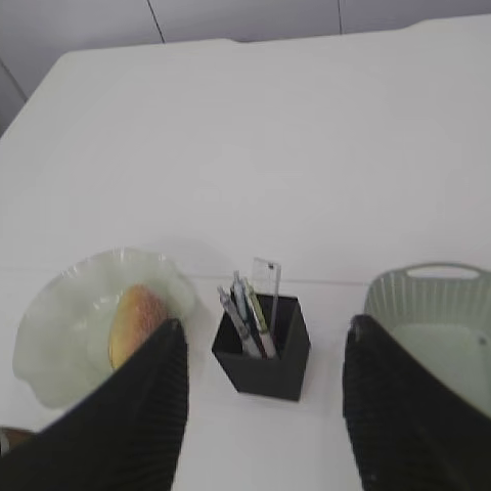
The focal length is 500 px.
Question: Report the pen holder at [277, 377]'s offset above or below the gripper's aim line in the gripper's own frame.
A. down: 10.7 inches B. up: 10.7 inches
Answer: A

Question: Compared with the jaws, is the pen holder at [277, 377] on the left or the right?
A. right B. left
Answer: A

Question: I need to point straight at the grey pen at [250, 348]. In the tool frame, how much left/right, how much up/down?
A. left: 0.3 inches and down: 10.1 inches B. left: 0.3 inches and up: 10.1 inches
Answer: A

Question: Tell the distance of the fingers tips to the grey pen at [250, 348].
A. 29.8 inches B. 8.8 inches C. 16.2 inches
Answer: C

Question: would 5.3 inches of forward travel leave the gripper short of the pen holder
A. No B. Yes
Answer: B

